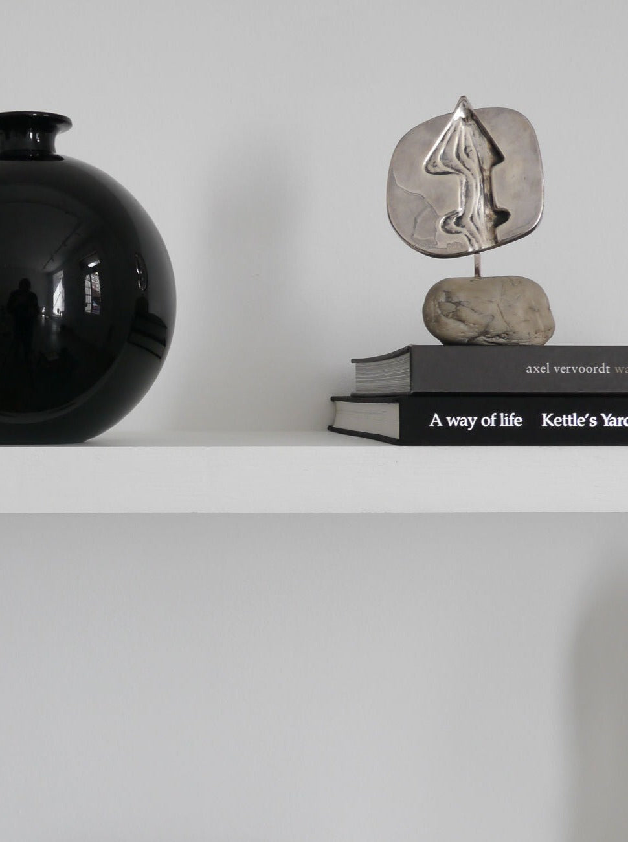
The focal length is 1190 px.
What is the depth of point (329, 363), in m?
0.892
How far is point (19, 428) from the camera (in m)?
0.680
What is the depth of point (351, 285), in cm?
89.2
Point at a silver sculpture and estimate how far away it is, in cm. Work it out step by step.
Pixel: (472, 217)
Opposite edges: (460, 97), (493, 343)
Size in the image = √((493 - 460)² + (343 - 97)²) = 248 px
True size ≈ 16.0 cm
Distance = focal length · true size / size in the image = 1190 · 16.0 / 248 = 76.8 cm
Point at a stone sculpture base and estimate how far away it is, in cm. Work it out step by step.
Pixel: (488, 312)
Opposite edges: (424, 308), (552, 316)
Size in the image = √((552 - 424)² + (316 - 308)²) = 128 px
True size ≈ 7.8 cm
Distance = focal length · true size / size in the image = 1190 · 7.8 / 128 = 72.5 cm
